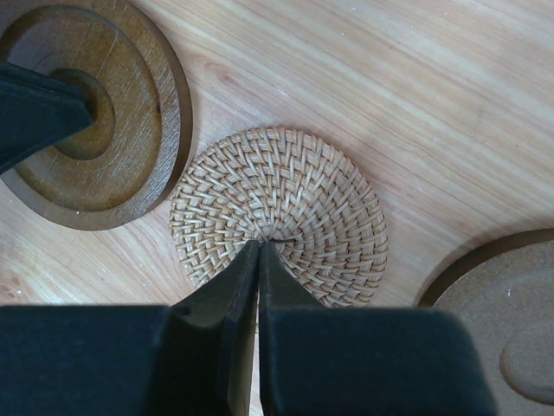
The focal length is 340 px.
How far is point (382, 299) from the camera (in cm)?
15.1
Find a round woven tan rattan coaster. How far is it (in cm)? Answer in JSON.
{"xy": [275, 185], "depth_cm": 14.2}
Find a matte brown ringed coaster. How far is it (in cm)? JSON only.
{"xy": [105, 177], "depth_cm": 15.6}
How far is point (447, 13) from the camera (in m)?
0.119
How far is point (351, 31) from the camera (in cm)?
12.7
